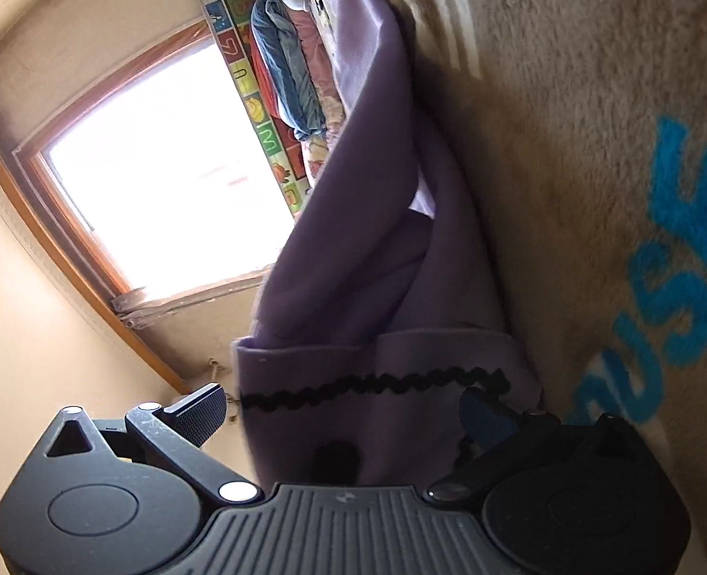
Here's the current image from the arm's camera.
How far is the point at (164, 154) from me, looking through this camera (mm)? Approximately 1644 mm.
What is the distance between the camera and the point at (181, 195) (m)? Around 1.808 m.
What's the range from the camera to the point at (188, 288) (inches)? Around 78.1 in.
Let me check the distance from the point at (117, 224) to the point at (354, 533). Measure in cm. Around 235.8 cm, point to point.
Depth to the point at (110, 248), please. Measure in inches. Its depth is about 76.2 in.
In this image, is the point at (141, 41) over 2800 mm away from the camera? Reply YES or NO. NO.
